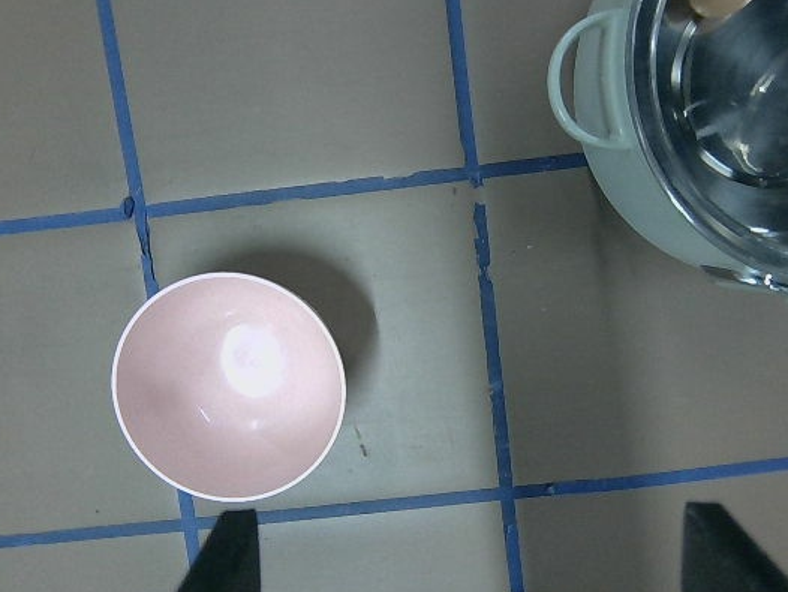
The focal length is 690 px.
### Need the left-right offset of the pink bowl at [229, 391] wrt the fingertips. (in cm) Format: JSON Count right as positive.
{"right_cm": -14.7}

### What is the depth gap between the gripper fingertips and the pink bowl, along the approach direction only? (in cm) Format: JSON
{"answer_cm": 33.8}

